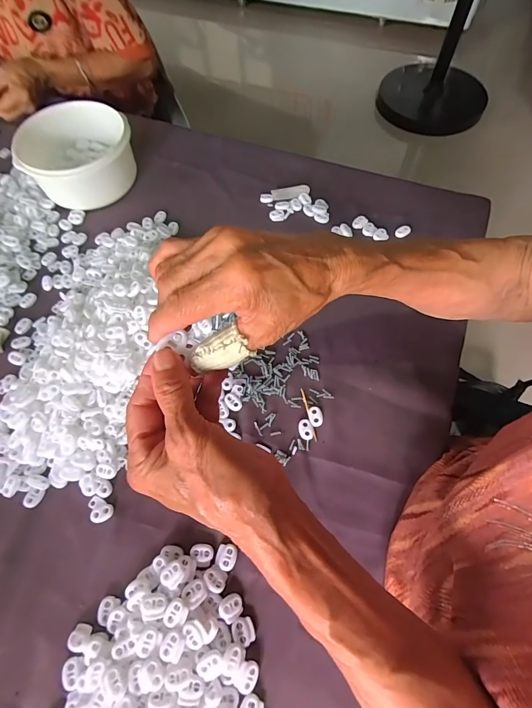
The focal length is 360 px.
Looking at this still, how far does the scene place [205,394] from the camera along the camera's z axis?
0.250 m

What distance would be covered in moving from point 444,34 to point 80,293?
2039mm

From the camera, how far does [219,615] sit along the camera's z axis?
32.2cm

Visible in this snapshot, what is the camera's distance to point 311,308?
0.699ft

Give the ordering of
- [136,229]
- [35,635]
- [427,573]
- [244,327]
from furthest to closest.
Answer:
[136,229], [35,635], [427,573], [244,327]

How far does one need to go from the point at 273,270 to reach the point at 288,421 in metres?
0.248

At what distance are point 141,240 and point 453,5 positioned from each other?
72.22 inches

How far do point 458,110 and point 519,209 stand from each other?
0.467 meters

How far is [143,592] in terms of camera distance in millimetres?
324

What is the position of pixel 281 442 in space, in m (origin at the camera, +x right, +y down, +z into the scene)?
(0.017, 0.097, 0.397)

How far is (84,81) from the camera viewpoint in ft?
2.175

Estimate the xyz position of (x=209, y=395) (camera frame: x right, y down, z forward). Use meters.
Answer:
(-0.039, 0.029, 0.251)

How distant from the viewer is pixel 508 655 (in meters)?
0.212

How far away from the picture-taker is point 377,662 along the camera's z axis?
0.198m

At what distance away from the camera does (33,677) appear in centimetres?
30.9

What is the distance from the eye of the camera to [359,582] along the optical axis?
21.9 cm

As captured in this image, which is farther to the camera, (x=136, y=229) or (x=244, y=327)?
(x=136, y=229)

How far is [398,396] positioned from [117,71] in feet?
2.449

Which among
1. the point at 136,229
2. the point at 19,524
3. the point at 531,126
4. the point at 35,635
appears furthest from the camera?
the point at 531,126

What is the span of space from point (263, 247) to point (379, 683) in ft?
0.808

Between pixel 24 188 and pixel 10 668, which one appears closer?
pixel 10 668

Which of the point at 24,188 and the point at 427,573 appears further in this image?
the point at 24,188

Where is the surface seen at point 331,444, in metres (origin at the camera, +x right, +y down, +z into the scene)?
(0.071, 0.099, 0.394)
